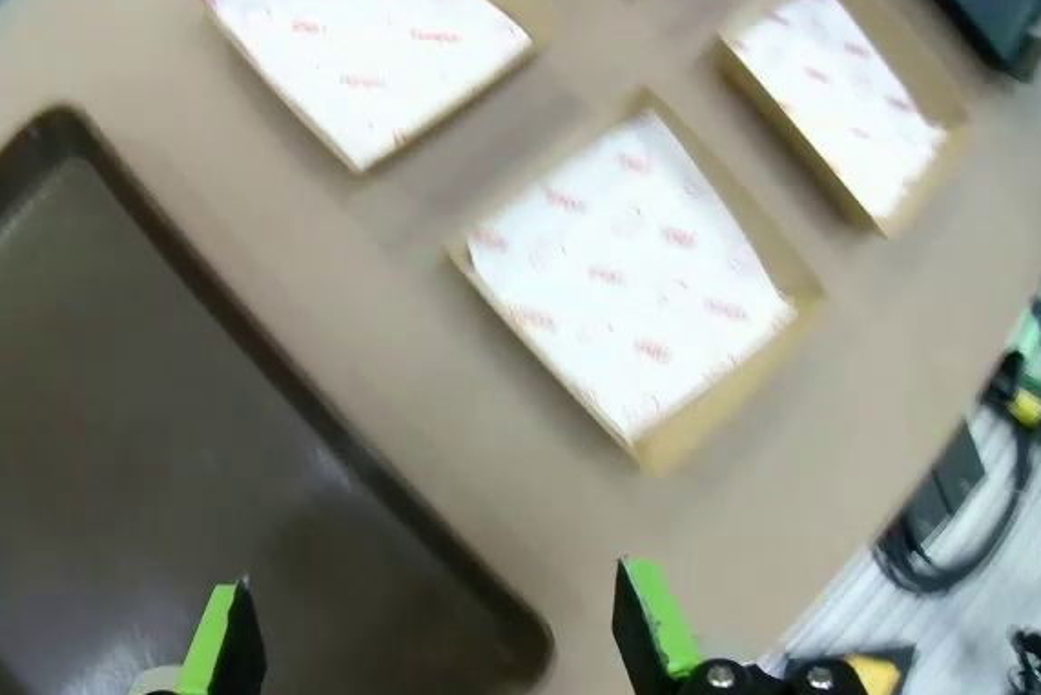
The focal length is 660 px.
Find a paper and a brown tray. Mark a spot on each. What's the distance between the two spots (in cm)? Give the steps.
Paper: at (620, 265), depth ≈ 31.9 cm
Brown tray: at (106, 447), depth ≈ 30.0 cm
Offset across the image ≈ 27.3 cm
Depth offset = 31.9 − 30.0 = 1.9 cm
Distance = √(offset across the image² + depth offset²) = √(27.3² + 1.9²) = 27.4 cm
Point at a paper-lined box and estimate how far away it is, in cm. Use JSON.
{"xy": [826, 61], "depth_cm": 32.6}
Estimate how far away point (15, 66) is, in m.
0.307
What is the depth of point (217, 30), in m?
0.313
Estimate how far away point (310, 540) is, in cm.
30.5
